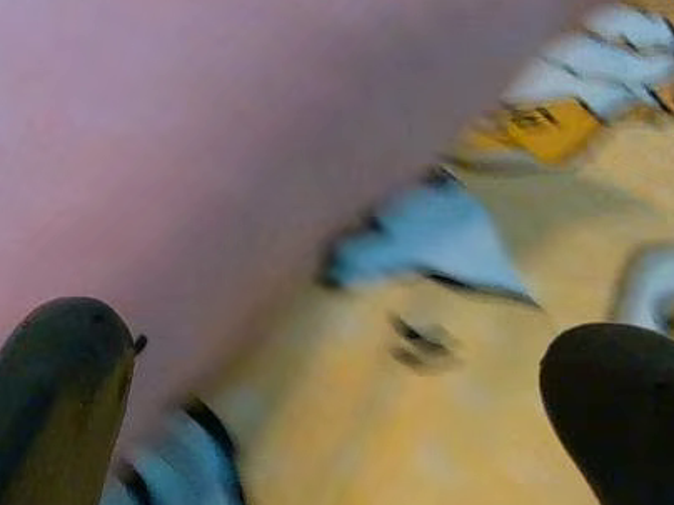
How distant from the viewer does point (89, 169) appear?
0.528 feet

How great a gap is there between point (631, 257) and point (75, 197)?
0.264 m

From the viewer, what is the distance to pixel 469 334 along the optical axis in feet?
0.784

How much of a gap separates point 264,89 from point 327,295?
84mm

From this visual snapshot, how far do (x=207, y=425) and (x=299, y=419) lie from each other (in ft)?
0.101

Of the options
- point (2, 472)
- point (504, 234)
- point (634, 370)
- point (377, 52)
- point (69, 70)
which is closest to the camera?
point (2, 472)

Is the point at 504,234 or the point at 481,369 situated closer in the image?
the point at 481,369

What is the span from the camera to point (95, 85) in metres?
0.172

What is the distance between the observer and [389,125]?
0.240m

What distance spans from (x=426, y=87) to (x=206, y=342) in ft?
0.396

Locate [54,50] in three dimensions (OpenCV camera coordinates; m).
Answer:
(-0.074, -0.053, 0.176)

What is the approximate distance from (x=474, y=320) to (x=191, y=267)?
0.113 m

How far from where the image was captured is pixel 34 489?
2.51 inches

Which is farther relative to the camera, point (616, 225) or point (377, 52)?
point (616, 225)

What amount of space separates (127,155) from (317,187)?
71 mm

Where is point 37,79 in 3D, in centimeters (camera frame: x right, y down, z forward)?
(-7.6, -4.4, 17.1)

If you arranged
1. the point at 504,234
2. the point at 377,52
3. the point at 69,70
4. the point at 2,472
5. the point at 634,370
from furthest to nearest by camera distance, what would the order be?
the point at 504,234
the point at 377,52
the point at 69,70
the point at 634,370
the point at 2,472

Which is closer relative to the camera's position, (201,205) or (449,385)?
(201,205)

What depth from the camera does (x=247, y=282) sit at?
0.198 metres

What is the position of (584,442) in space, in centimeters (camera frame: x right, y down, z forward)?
(3.4, 2.6, 9.5)

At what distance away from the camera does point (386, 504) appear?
0.634 ft

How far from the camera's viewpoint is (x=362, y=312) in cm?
24.2

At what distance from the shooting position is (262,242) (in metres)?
0.199
